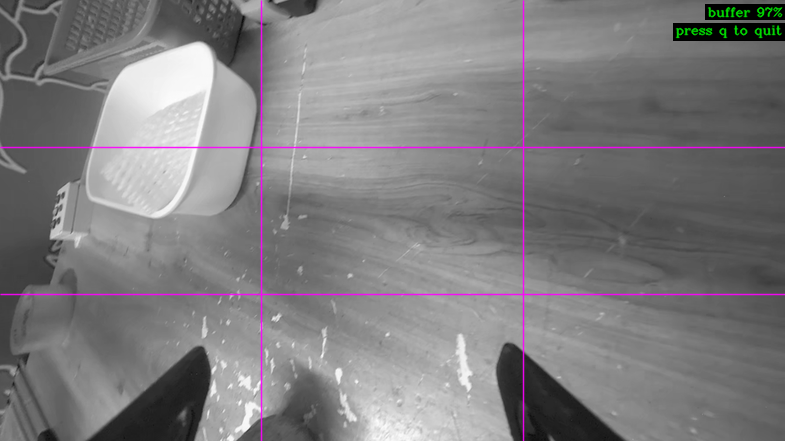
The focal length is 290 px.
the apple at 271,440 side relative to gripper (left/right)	left
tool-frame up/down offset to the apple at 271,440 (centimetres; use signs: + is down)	14.4
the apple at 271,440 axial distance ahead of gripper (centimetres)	4.7
